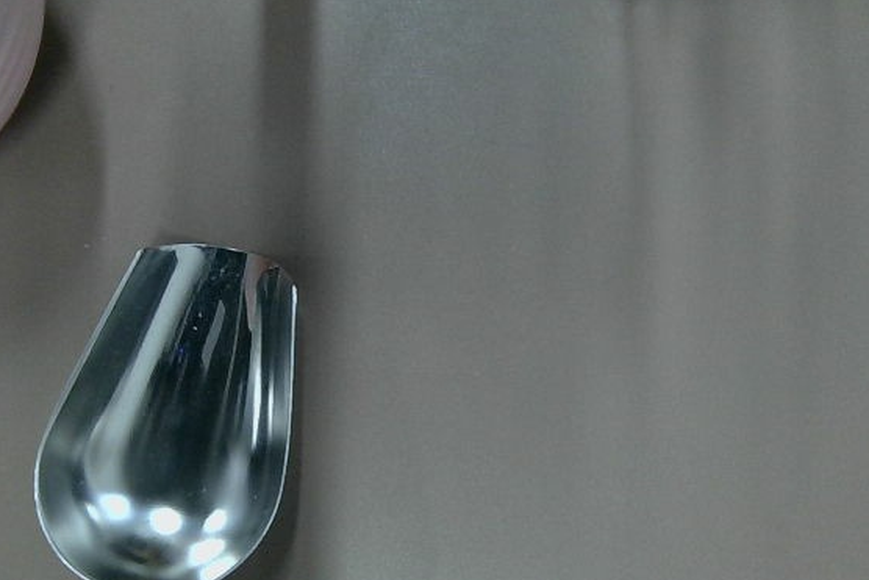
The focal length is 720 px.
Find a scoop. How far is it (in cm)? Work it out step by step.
Position in the image: (163, 452)
Edge pixels: (34, 477), (274, 511)
Apparent size = √((274 − 34)² + (511 − 477)²) = 242 px
True size ≈ 9.1 cm
Depth = focal length × true size / apparent size = 720 × 9.1 / 242 = 27.1 cm
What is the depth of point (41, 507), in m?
0.27
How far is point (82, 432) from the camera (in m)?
0.27
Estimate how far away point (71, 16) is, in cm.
30.9
